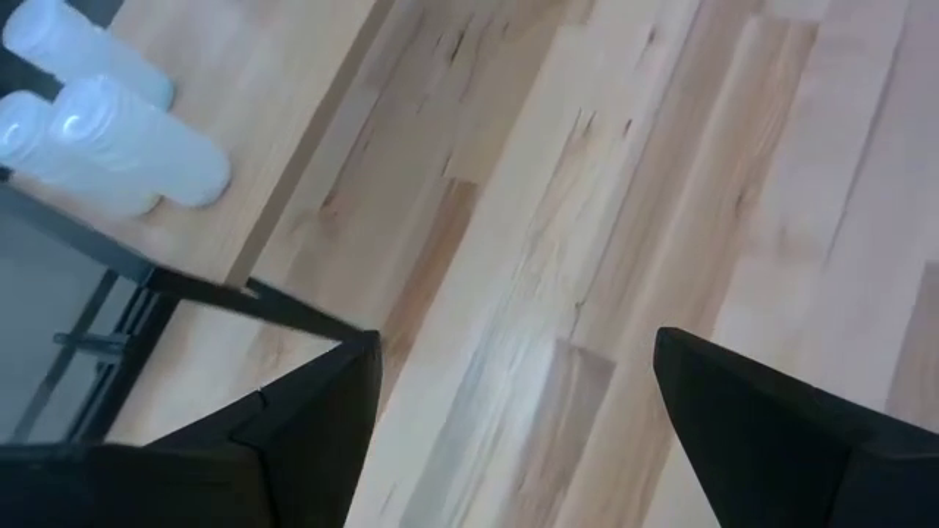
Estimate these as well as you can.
right of the claw: the white bottle at (53, 37)?
Answer:
No
From the gripper's perspective, how far above or below its aim is the white bottle at (53, 37)? Measure in inches. Roughly is fine.
Answer:
Up by 3 in
